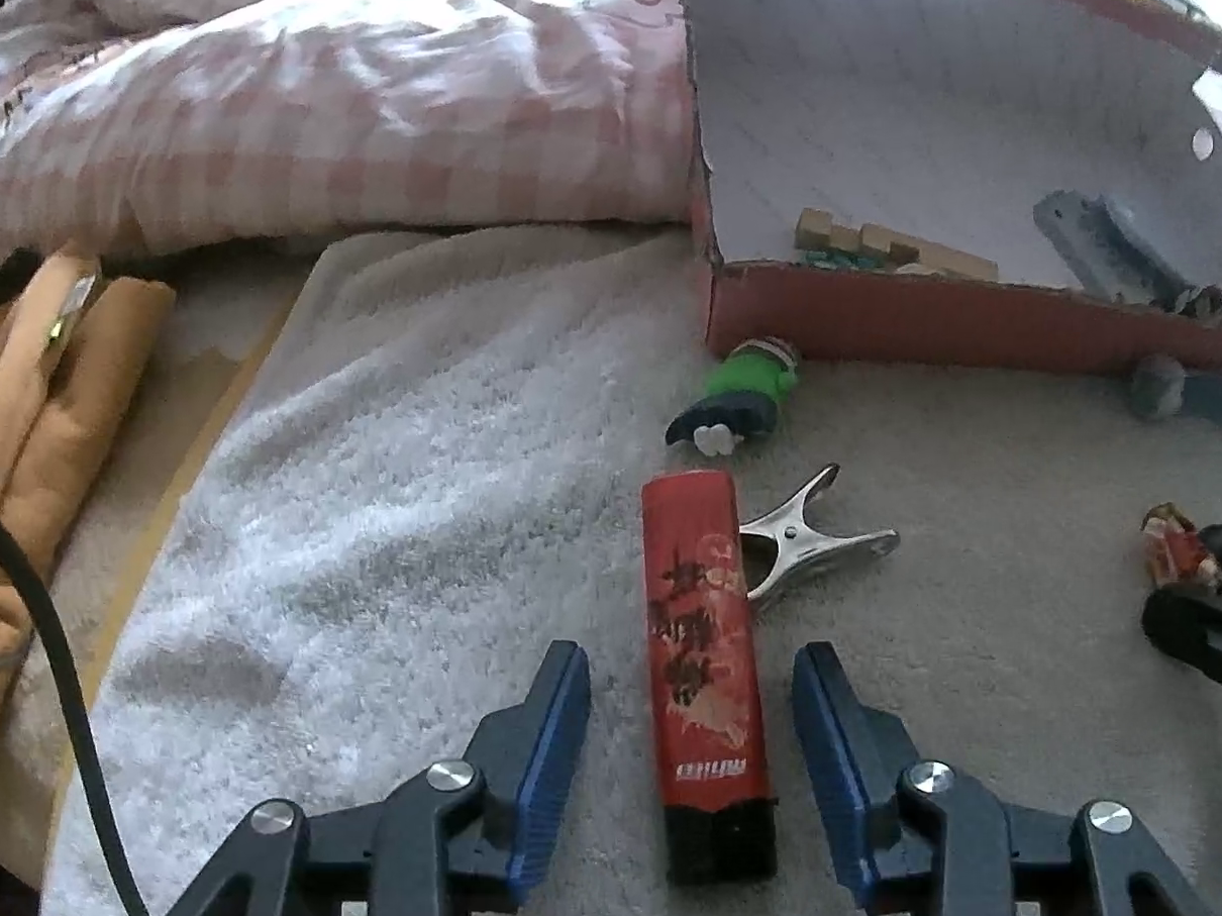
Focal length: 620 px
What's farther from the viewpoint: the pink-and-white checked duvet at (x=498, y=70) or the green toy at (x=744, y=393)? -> The pink-and-white checked duvet.
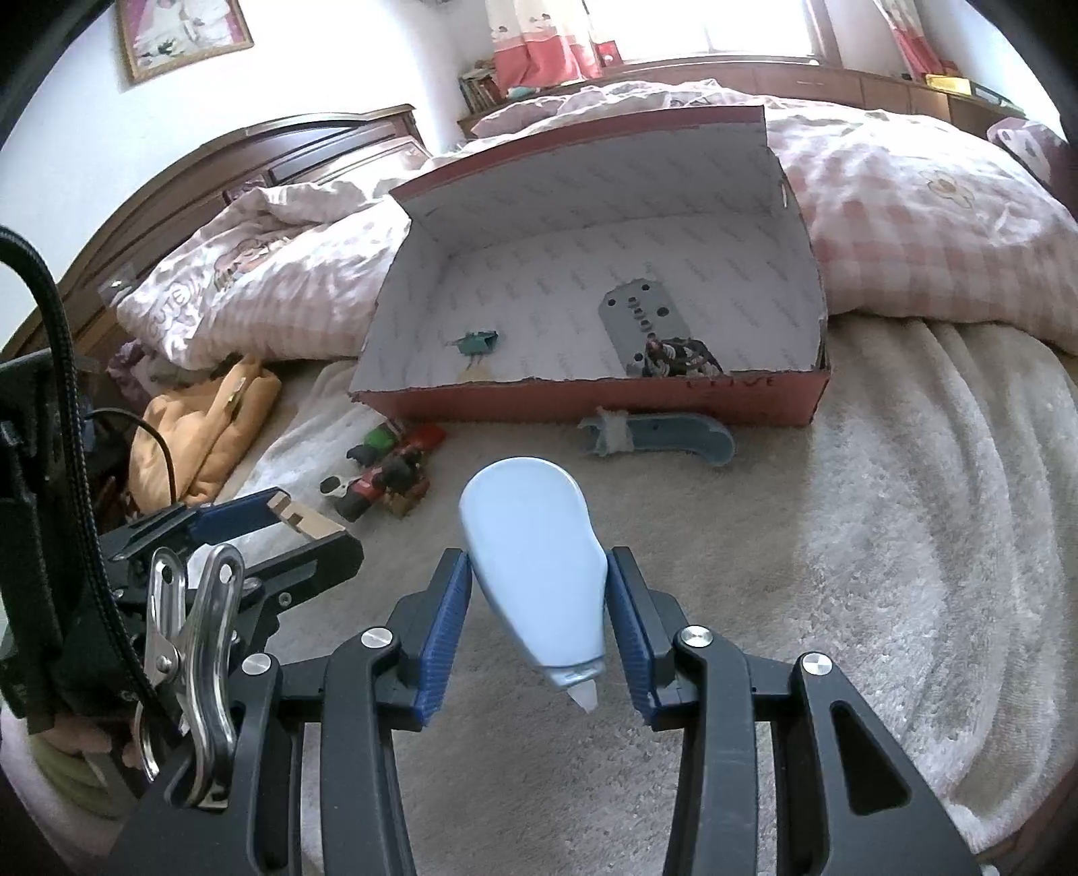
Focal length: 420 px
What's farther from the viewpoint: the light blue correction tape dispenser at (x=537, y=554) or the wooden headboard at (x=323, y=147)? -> The wooden headboard.
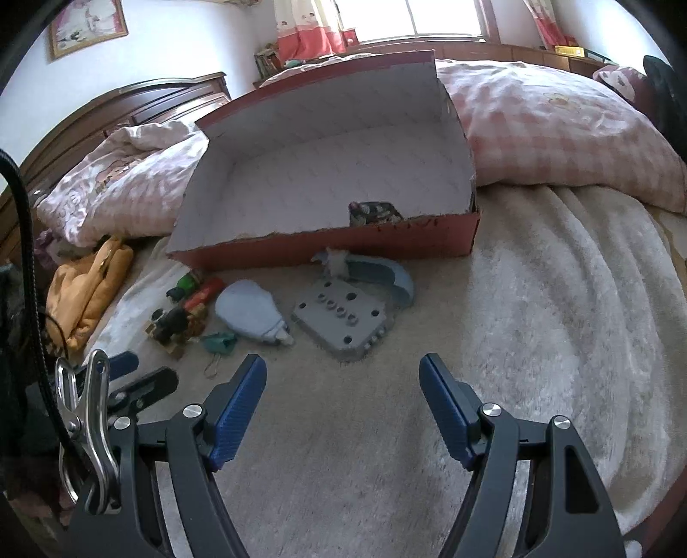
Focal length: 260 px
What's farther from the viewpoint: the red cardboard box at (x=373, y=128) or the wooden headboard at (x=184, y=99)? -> The wooden headboard.
